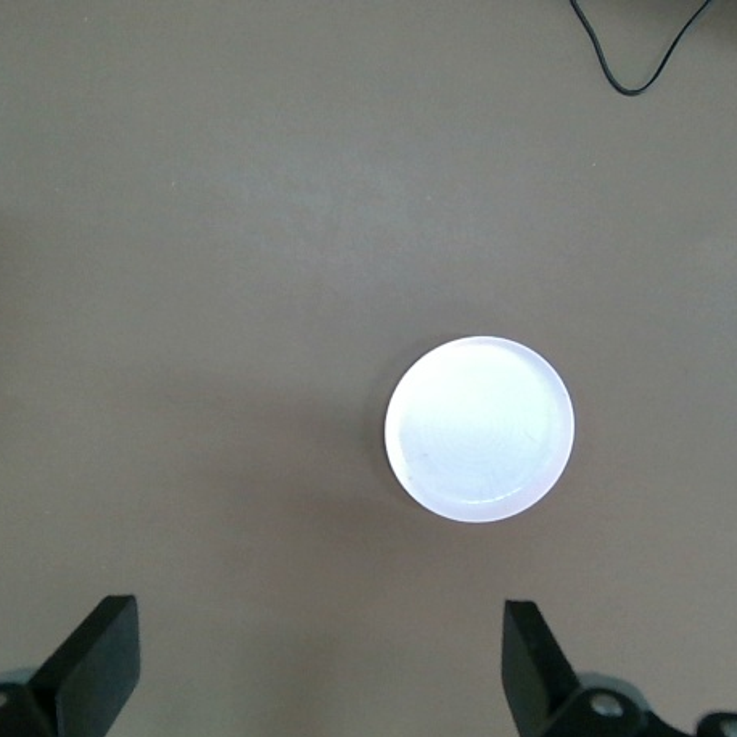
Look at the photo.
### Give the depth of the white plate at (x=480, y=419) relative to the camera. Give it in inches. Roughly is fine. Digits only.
24

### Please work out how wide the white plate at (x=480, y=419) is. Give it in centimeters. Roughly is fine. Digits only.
18

